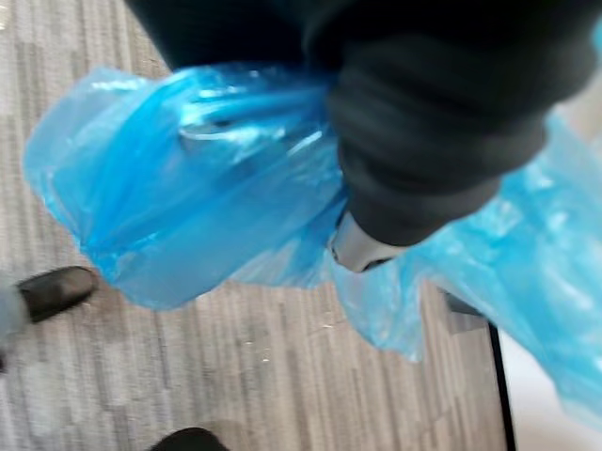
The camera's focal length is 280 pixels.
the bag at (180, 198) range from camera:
3.7 inches
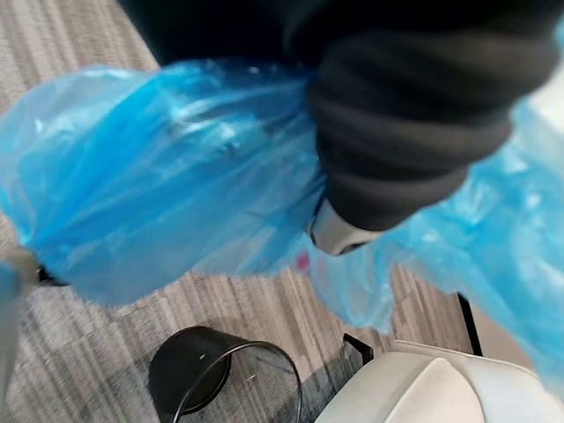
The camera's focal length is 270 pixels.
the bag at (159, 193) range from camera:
3.7 inches
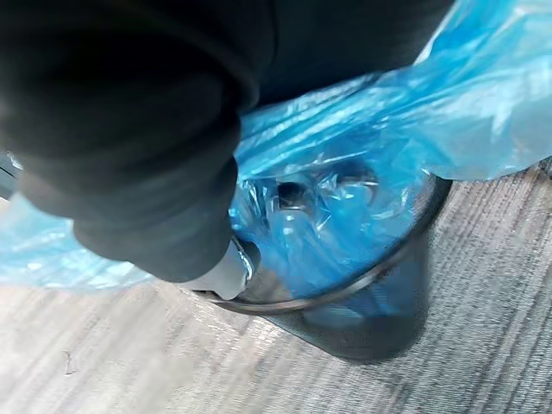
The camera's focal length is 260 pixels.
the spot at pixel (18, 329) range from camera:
28.6 inches
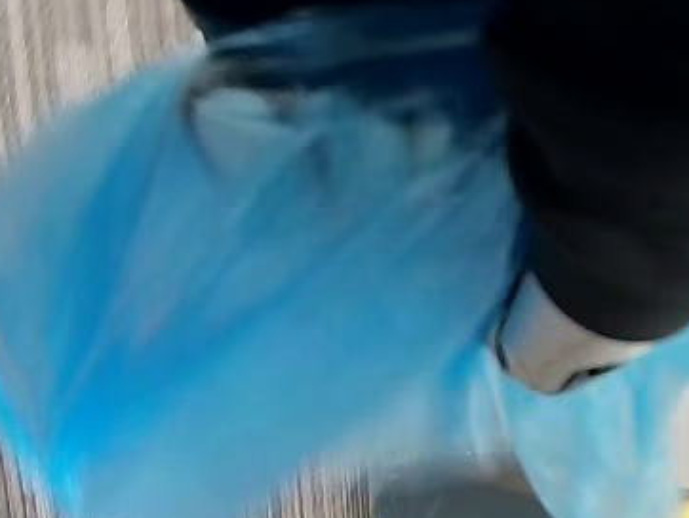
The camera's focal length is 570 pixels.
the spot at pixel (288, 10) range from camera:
3.3 inches
